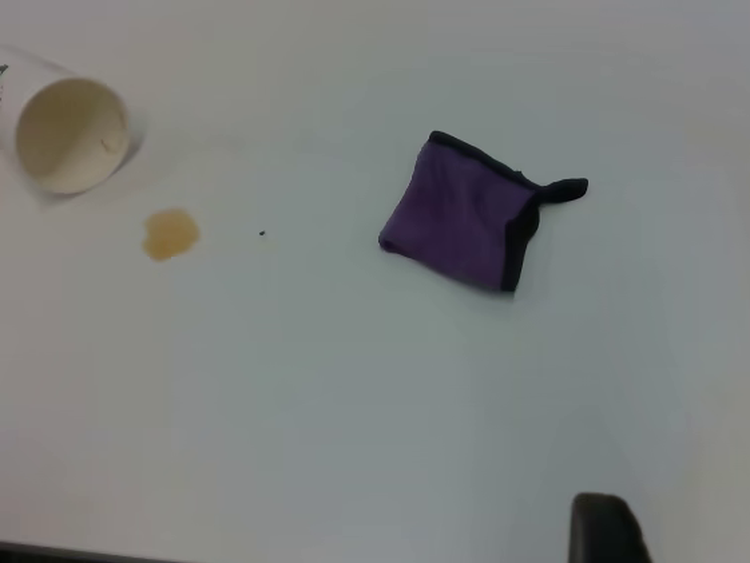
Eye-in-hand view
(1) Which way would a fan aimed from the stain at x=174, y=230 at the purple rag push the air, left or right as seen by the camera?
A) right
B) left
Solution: A) right
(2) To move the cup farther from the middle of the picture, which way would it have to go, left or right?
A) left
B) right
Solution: A) left
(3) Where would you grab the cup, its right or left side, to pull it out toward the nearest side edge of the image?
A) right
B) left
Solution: B) left
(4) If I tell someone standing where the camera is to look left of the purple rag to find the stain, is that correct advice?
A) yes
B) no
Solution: A) yes
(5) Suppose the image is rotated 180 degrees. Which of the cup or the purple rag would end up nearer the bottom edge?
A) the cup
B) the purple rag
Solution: A) the cup
